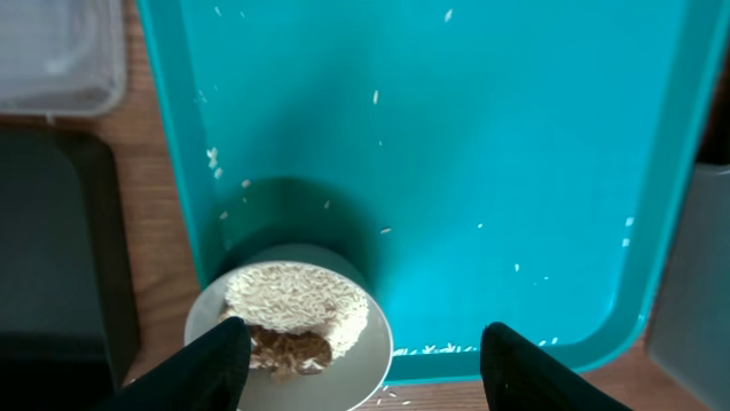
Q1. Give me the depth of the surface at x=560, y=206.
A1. 24.4 centimetres.

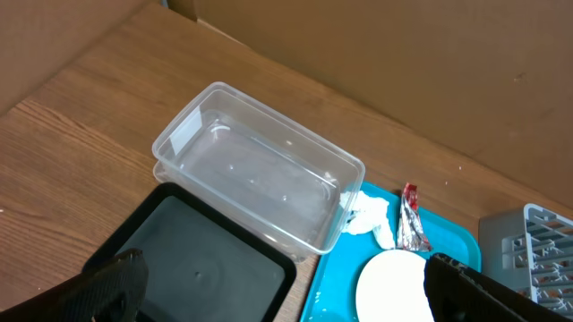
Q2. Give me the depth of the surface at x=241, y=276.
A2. 47.1 centimetres.

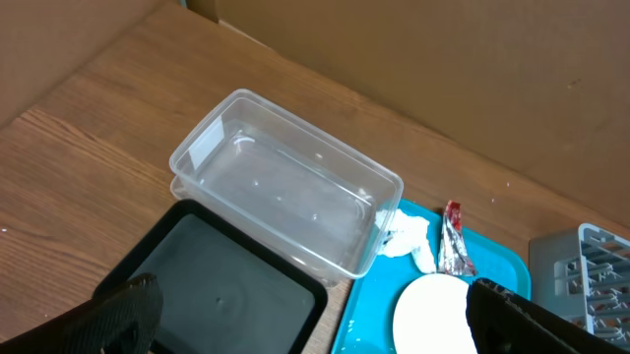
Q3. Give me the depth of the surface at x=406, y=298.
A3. 51.4 centimetres.

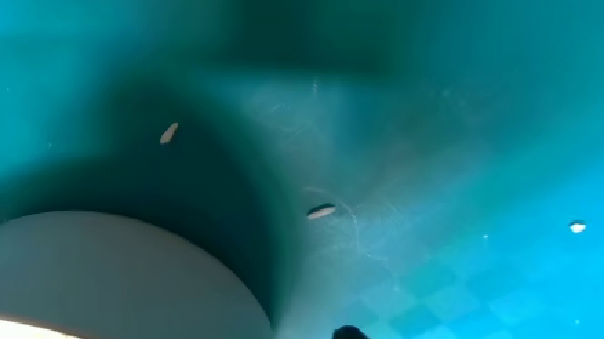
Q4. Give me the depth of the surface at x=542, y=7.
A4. 9.0 centimetres.

